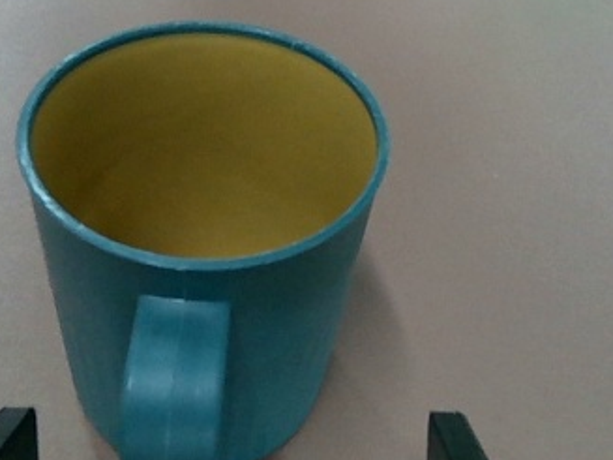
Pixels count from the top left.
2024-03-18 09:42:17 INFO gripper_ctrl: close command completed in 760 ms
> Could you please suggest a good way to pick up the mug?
Grip it by the handle
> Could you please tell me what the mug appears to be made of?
Most likely plastic
> Which is the far one, the cup at 197,239 or pixel 469,61?
Pixel 469,61 sits farther back.
> In the actual world, the cup at 197,239 is how far from pixel 248,372? No need to be exact.
roughly 8 centimetres
> Which is the more distant of pixel 402,40 and pixel 263,203?
Farther: pixel 402,40
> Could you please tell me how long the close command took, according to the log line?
The close command took 760 ms.
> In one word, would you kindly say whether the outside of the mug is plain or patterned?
Plain
> From the camera, how far is pixel 248,372? No need to be exact.
16 centimetres or so.
